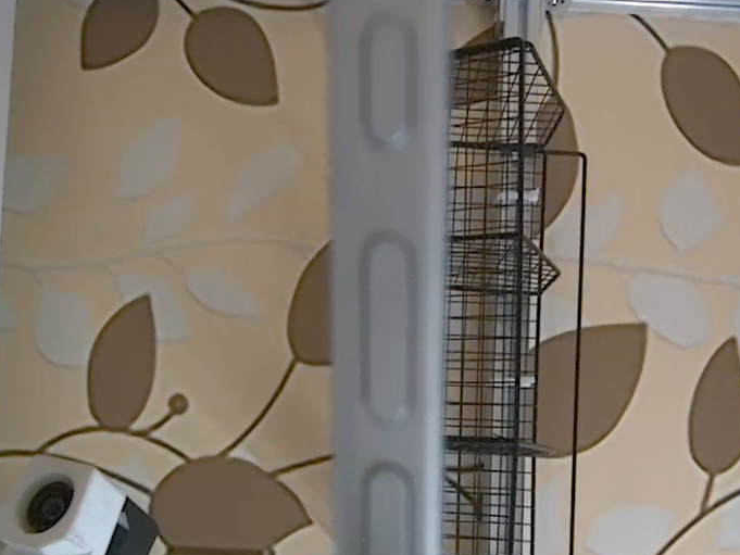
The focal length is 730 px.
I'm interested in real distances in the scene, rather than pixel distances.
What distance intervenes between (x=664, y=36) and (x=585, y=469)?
366 millimetres

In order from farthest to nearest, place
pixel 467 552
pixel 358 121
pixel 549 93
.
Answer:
pixel 549 93 → pixel 467 552 → pixel 358 121

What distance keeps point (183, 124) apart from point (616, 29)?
38.9 centimetres

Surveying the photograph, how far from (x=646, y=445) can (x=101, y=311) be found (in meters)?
0.478

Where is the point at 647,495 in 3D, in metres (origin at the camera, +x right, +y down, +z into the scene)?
(0.236, 0.174, 0.589)

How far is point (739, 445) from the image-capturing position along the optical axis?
60.0 centimetres

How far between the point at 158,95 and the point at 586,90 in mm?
375

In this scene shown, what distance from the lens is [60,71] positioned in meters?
0.684

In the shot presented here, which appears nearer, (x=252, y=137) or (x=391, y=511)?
(x=391, y=511)

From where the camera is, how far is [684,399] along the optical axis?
609 mm

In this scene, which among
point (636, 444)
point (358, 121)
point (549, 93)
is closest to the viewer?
point (358, 121)

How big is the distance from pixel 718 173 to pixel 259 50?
0.416 meters

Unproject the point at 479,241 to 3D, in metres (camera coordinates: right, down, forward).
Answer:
(0.090, -0.022, 0.602)

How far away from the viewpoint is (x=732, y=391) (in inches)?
24.06

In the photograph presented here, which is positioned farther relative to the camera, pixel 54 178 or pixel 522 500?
pixel 54 178

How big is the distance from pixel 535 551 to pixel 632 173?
31.8 centimetres

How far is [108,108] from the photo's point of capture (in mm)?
677

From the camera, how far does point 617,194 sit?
0.649 metres

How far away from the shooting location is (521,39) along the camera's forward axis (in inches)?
25.92

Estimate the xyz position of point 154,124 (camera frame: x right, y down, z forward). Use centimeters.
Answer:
(-18.7, -11.8, 67.5)

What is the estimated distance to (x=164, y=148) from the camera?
670 mm

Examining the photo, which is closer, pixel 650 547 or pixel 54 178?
pixel 650 547

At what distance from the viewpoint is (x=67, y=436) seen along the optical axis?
2.004ft
